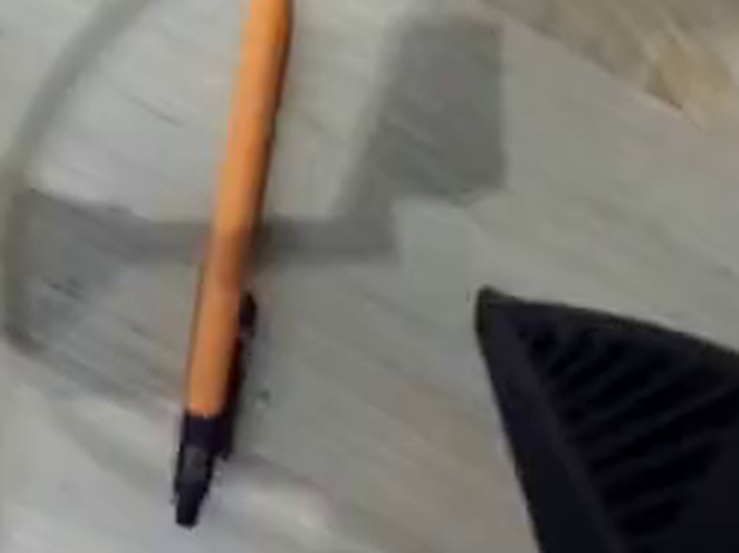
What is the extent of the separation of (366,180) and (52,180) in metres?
0.080

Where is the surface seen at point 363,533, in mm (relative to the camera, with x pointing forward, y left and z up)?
(302, 2, -70)

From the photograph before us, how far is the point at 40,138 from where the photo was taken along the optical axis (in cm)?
26.9

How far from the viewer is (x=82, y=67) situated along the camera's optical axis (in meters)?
0.265

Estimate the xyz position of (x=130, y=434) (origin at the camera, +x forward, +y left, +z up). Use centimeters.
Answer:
(29.2, 6.5, -4.3)

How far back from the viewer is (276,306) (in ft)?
0.931

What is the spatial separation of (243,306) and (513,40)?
0.093m

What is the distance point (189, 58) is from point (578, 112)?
9.6 centimetres

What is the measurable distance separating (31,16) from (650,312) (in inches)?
6.77

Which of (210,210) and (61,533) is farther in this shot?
(61,533)

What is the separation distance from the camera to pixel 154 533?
30.0 cm

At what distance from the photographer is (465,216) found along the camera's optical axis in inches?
11.00

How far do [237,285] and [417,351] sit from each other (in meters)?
0.050

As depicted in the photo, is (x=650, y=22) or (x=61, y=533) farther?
(x=61, y=533)

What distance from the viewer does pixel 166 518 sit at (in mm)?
299

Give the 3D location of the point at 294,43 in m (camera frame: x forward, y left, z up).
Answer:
(0.266, 0.019, 0.057)

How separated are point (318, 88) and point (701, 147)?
94mm

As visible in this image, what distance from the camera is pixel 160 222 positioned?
0.907ft

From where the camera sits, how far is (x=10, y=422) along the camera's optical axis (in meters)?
0.290

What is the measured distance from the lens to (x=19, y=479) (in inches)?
11.59

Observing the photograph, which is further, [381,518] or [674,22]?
[381,518]
